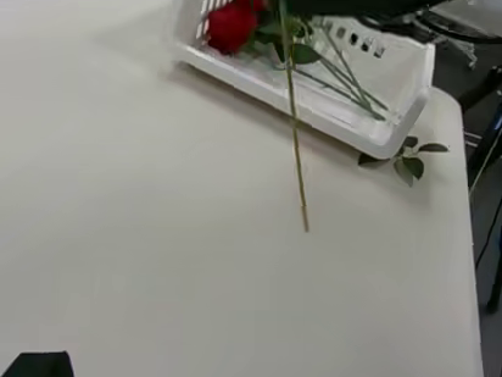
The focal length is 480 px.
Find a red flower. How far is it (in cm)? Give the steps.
Position in the image: (230, 25)
Opposite edges: (209, 39), (256, 16)
Size in the image = √((256 − 209)² + (39 − 16)²) = 52 px
True size ≈ 8.1 cm
Distance = focal length × true size / size in the image = 480 × 8.1 / 52 = 74.8 cm
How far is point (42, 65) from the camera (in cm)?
57.4
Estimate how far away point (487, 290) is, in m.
1.78
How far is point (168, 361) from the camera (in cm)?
34.0
